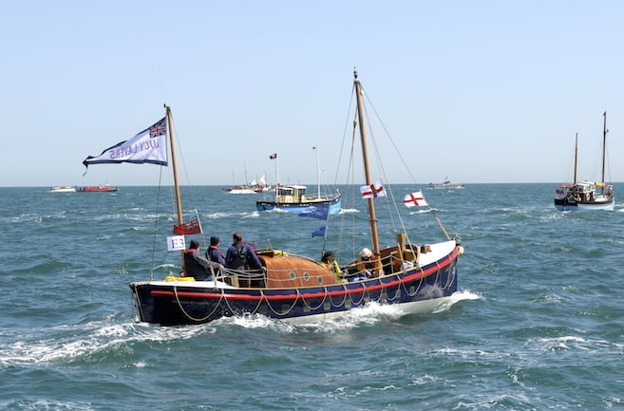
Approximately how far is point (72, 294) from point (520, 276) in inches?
758

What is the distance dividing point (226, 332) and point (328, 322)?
11.4 ft

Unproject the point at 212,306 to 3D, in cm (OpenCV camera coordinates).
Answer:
(-284, 286, 2033)

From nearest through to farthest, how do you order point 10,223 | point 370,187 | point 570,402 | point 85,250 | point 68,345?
1. point 570,402
2. point 68,345
3. point 370,187
4. point 85,250
5. point 10,223

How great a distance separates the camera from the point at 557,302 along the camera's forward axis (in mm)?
25688

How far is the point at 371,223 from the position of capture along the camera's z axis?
24.8m

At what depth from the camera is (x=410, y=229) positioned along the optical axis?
207ft

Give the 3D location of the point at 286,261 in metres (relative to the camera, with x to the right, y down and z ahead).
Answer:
(-0.78, 1.71, 21.80)

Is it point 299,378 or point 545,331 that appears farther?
point 545,331

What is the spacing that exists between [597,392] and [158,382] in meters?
9.77

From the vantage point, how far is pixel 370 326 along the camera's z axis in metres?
21.5

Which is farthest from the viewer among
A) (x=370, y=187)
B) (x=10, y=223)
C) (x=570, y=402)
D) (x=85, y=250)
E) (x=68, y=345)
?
(x=10, y=223)

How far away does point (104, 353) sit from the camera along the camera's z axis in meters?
18.1

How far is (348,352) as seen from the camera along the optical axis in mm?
18812

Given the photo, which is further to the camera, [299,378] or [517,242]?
[517,242]

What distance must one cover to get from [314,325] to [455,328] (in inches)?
171

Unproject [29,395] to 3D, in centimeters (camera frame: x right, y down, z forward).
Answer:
(-596, 402, 1511)

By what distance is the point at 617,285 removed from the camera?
29156 millimetres

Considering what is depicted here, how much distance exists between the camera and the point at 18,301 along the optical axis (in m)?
26.4

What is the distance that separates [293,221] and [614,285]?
48666 millimetres

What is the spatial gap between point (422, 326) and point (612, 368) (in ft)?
20.8

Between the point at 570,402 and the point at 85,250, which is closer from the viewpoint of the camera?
the point at 570,402

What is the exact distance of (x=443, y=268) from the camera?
2473 centimetres
